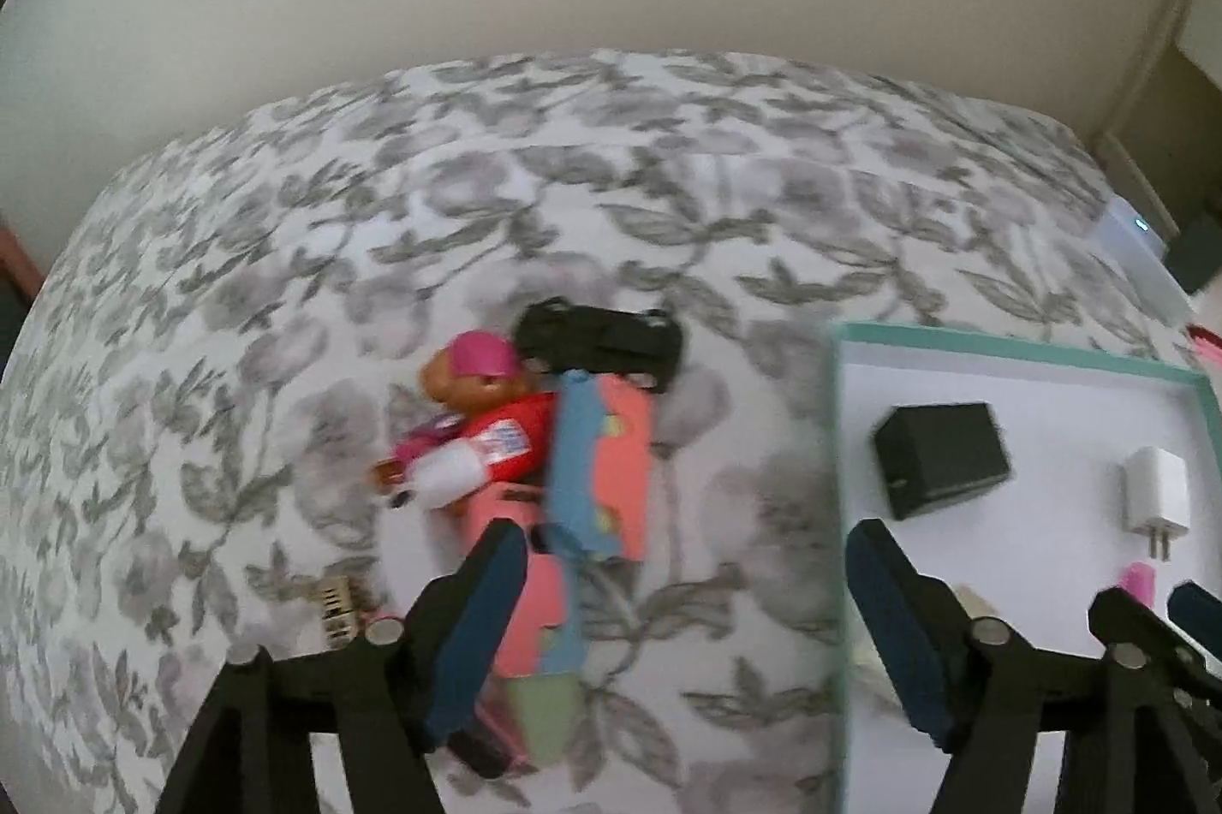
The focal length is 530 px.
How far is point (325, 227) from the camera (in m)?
0.264
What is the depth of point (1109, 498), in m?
0.211
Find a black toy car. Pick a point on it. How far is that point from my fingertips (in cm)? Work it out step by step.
Where the fingertips would meet: pixel (682, 527), depth ≈ 13.1 cm
Black toy car: pixel (558, 336), depth ≈ 21.9 cm
Ahead = object depth − fingertip depth = 21.9 − 13.1 = 8.8 cm
Right of the fingertips ≈ -5.3 cm
Down from the fingertips ≈ -5.7 cm
Total distance = √(ahead² + right² + down²) = √(8.8² + (-5.3)² + (-5.7)²) = 11.7 cm
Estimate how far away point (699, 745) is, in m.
0.164
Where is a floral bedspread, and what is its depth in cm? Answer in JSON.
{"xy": [230, 367], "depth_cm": 22.9}
